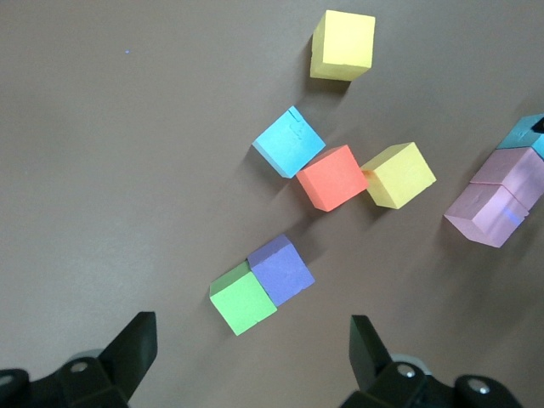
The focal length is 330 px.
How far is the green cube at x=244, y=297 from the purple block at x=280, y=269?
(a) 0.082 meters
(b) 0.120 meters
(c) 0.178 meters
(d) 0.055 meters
d
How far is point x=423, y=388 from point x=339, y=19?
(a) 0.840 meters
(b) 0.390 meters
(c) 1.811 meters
b
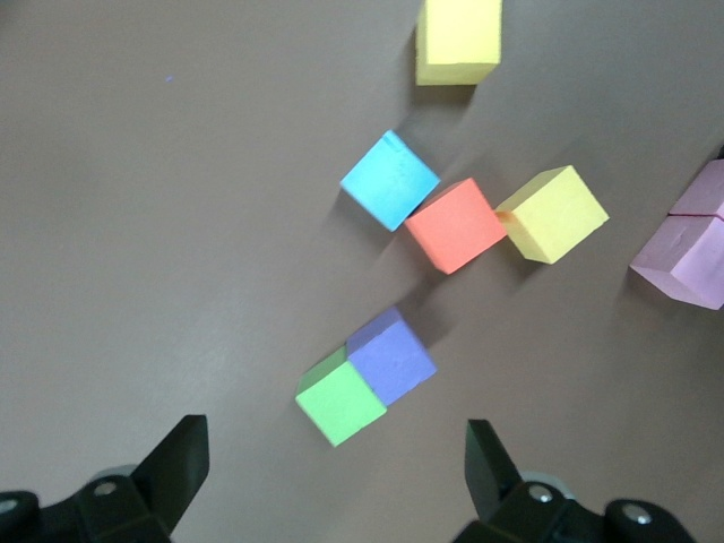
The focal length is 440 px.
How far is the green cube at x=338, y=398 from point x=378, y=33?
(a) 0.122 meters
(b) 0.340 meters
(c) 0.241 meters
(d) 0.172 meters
b
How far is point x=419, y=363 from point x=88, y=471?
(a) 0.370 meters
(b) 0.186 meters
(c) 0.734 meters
a
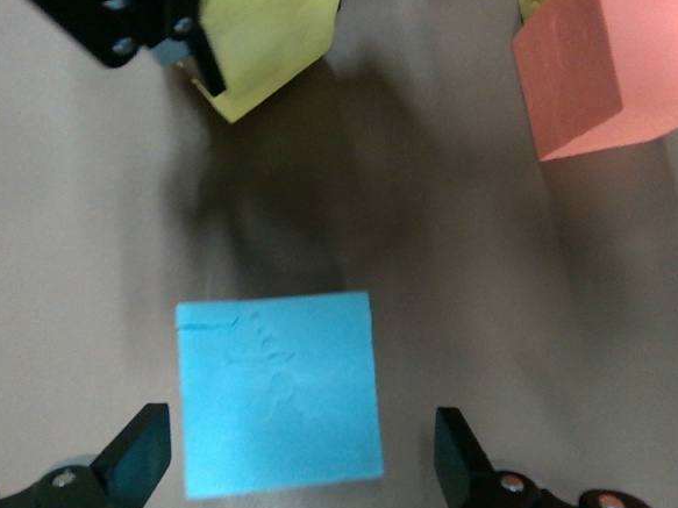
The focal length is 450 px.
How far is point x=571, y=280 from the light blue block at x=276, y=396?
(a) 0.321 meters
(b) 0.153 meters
b
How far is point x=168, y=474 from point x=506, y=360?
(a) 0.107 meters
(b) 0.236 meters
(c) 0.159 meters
c
